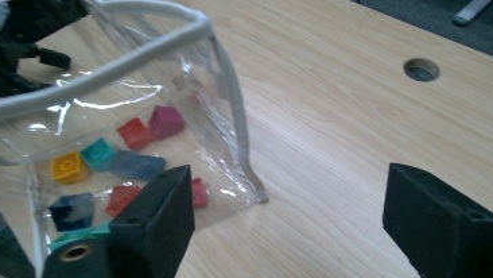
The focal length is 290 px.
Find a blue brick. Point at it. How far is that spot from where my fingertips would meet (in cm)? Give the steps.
Where the fingertips would meet: at (288, 179), depth ≈ 11.2 cm
Blue brick: at (135, 165), depth ≈ 36.0 cm
Forward = object depth - fingertip depth = 36.0 - 11.2 = 24.8 cm
Right of the fingertips ≈ -16.8 cm
Down from the fingertips ≈ -0.2 cm
Straight-line distance = √(forward² + right² + down²) = √(24.8² + (-16.8)² + (-0.2)²) = 30.0 cm
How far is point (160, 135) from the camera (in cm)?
37.6
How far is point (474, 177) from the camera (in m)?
0.32
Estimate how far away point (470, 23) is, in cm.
142.7
